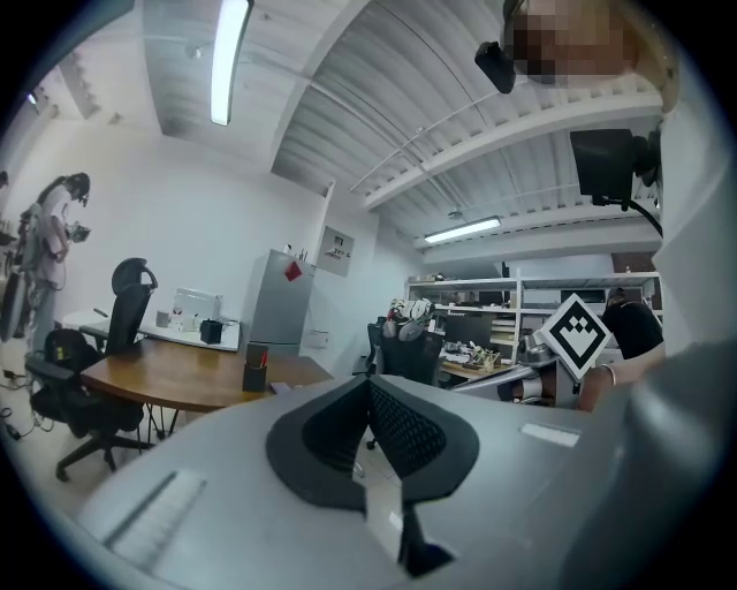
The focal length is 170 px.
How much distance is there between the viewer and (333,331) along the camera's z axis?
229.7cm

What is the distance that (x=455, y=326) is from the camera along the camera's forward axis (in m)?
2.266

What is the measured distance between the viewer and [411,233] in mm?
3610

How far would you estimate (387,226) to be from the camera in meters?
3.262

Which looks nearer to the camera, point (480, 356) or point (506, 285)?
point (480, 356)

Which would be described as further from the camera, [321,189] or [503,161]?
[321,189]

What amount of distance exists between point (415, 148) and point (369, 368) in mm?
2803

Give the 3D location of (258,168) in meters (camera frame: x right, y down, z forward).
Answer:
(-1.449, -1.630, 1.771)

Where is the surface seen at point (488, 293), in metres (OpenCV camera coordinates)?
(2.292, 0.010, 2.949)

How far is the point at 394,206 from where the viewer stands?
281.0cm

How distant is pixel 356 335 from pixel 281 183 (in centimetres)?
241.9

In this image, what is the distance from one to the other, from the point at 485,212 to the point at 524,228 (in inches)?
31.84

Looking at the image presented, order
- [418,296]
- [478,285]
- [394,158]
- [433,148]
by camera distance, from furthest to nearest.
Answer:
[418,296]
[478,285]
[394,158]
[433,148]

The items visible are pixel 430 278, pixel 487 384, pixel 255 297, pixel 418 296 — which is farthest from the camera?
pixel 418 296

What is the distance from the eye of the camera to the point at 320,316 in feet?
7.165

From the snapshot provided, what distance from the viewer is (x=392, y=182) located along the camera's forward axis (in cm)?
219.3

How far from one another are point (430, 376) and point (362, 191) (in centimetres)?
269.8

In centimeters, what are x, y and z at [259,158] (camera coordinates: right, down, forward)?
(-142.0, -175.0, 170.7)

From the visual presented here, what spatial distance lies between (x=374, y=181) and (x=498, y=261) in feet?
9.281

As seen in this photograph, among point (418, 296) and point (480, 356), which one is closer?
point (480, 356)

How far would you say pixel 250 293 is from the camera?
157.7 cm

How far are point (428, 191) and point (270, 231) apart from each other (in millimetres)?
2268

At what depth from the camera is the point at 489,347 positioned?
1840 mm
